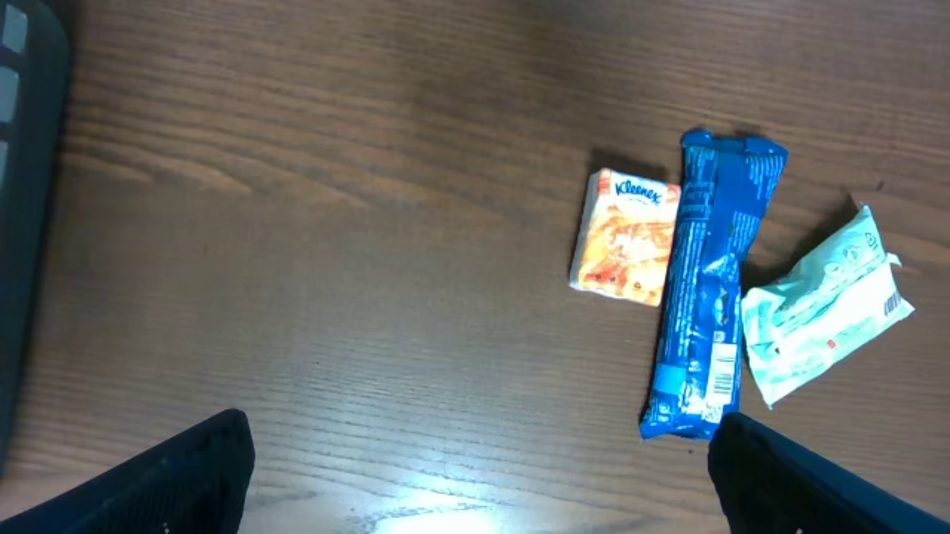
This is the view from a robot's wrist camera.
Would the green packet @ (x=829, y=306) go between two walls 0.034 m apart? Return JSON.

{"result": false}

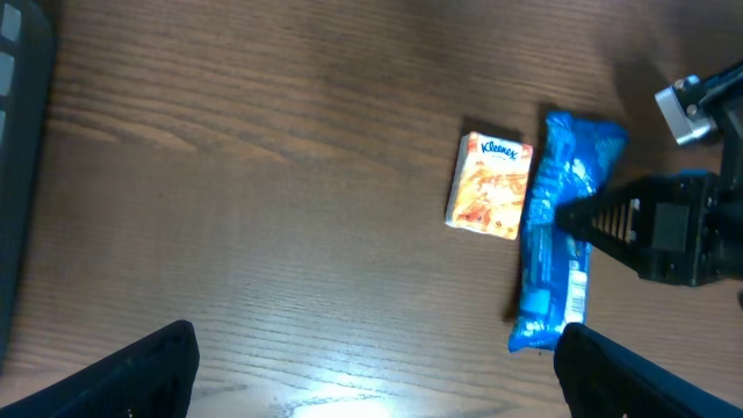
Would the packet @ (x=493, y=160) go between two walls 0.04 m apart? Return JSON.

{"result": false}

